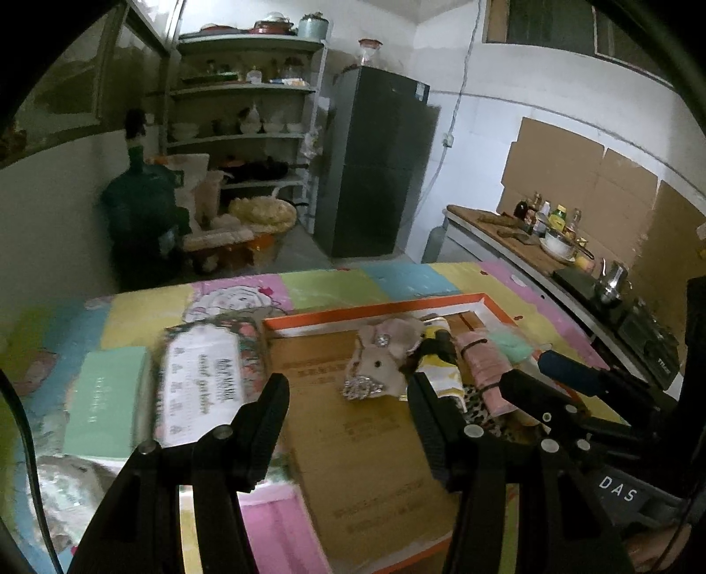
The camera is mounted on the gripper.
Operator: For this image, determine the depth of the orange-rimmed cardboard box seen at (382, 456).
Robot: 7.3 inches, roughly.
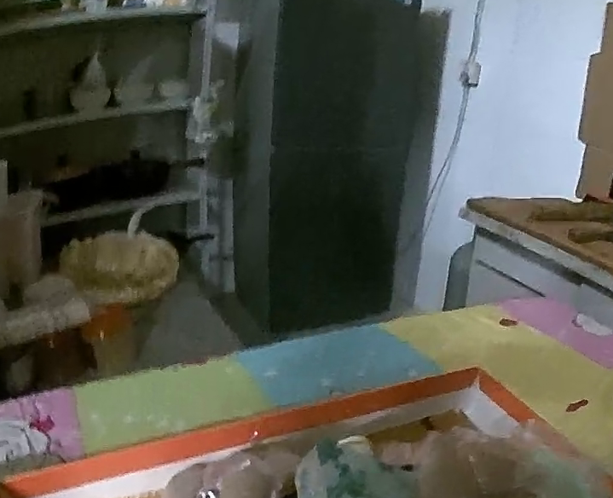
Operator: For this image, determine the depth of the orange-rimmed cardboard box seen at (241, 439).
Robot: 10.4 inches, roughly.
